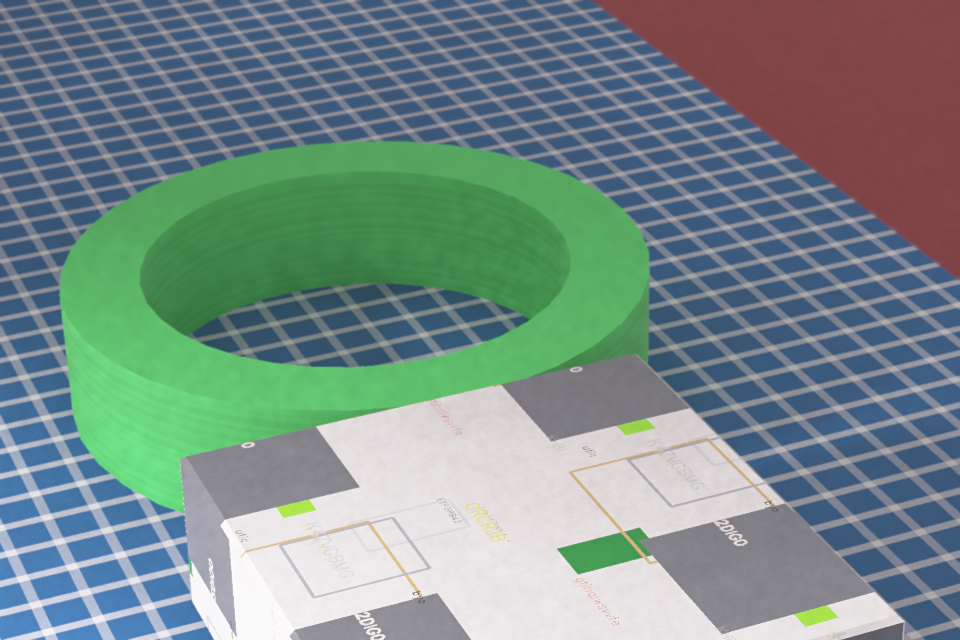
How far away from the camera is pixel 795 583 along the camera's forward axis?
1.133ft

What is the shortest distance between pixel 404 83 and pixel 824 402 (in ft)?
0.55

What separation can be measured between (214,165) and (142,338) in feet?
0.23

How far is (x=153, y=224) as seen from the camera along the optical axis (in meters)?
0.46

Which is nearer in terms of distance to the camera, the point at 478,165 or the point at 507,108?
the point at 478,165

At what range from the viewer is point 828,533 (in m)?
0.41

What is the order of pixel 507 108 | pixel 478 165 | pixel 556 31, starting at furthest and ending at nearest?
pixel 556 31
pixel 507 108
pixel 478 165

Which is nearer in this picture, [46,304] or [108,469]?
[108,469]

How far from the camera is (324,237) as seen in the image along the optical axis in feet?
1.58

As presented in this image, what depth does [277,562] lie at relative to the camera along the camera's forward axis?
352 mm

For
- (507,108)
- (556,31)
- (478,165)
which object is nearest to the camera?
(478,165)

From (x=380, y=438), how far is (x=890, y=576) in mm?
84

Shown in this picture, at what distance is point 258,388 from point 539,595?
78 mm

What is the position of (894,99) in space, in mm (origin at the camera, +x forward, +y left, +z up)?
(2072, -343, 183)

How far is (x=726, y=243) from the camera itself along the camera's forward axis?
0.50m

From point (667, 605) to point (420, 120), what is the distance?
23.3 centimetres

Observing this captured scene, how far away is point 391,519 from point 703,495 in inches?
1.80

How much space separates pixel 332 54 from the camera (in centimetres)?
59.1

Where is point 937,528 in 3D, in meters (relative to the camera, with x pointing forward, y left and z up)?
(0.407, -0.074, -0.034)

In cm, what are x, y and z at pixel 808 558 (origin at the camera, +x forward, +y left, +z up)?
(35.1, -4.6, -3.3)

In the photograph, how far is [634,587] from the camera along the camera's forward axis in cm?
34.5

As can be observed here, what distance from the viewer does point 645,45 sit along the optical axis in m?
0.59
